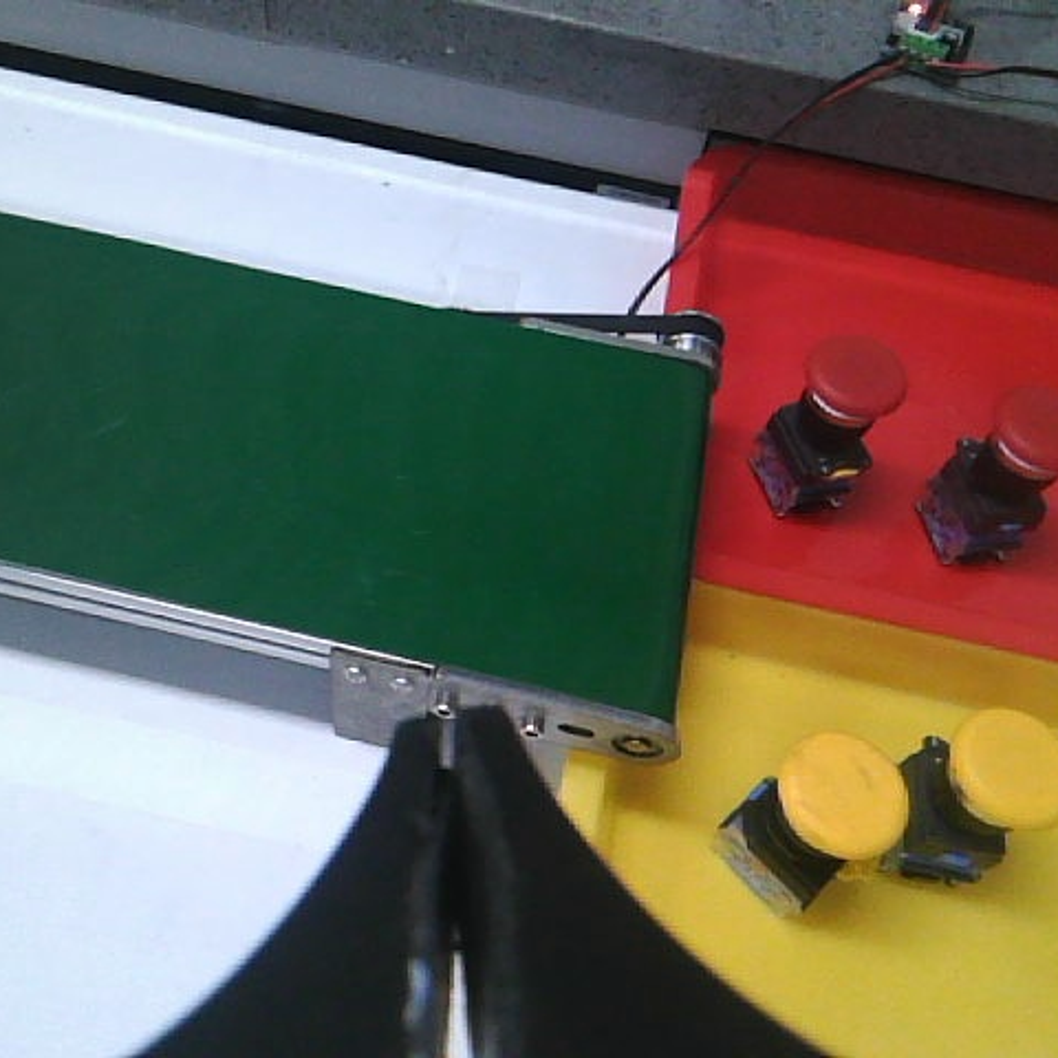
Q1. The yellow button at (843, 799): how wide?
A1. approximately 4 centimeters

